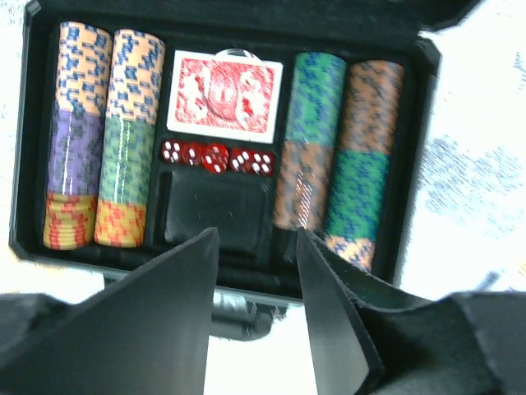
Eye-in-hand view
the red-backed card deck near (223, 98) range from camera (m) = 0.26
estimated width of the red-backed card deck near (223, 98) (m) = 0.09
